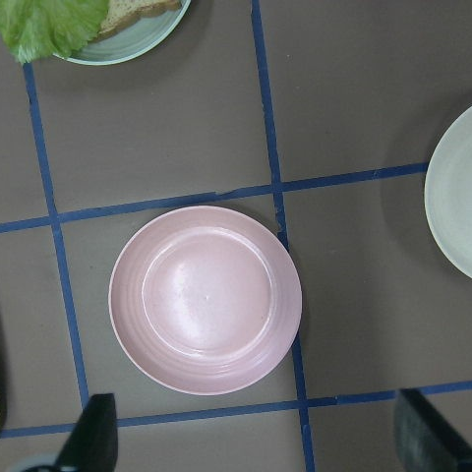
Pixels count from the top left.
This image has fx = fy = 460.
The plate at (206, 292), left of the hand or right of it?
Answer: left
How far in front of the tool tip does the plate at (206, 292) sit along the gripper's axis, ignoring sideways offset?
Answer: 33.5 centimetres
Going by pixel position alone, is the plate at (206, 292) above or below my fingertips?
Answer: above
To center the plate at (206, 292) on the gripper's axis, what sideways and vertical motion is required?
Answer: left 2.6 centimetres, down 4.0 centimetres
